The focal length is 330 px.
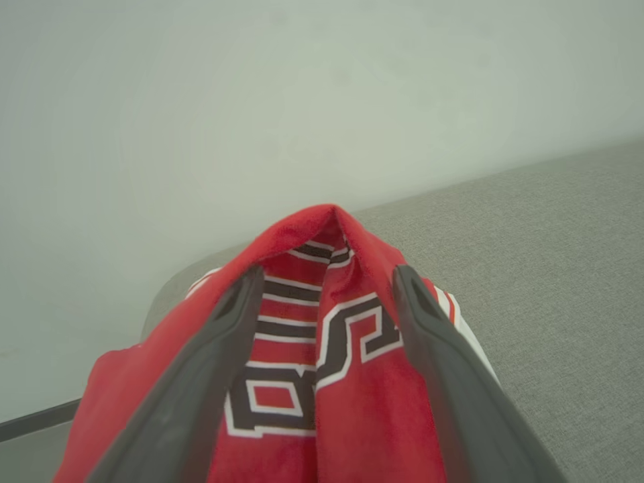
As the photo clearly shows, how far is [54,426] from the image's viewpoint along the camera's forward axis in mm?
589

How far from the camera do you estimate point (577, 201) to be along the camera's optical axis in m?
0.329

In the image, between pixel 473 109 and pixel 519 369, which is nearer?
pixel 519 369

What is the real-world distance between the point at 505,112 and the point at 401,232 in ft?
0.799

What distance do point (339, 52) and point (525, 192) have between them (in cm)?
24.4

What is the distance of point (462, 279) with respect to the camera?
27.4cm

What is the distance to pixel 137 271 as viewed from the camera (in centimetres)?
48.6

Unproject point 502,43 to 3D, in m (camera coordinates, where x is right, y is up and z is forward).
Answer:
(0.201, 0.221, 0.372)

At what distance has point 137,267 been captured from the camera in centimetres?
48.2

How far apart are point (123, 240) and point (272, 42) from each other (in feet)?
1.001

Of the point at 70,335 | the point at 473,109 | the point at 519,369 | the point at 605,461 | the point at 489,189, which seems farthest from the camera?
the point at 70,335

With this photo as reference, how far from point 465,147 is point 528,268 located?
23.1cm

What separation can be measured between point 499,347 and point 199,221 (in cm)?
38.1

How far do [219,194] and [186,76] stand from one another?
13.7cm

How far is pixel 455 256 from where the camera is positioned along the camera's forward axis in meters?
0.294

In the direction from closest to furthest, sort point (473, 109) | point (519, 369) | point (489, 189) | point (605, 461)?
point (605, 461), point (519, 369), point (489, 189), point (473, 109)

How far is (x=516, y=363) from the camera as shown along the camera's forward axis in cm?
21.6

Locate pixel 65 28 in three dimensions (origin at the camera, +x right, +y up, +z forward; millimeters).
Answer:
(-219, 182, 298)

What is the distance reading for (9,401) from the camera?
24.19 inches

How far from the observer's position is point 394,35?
35.2cm

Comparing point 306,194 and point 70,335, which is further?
point 70,335

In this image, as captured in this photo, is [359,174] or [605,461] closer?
[605,461]

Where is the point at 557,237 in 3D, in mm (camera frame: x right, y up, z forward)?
(218, 5, 297)
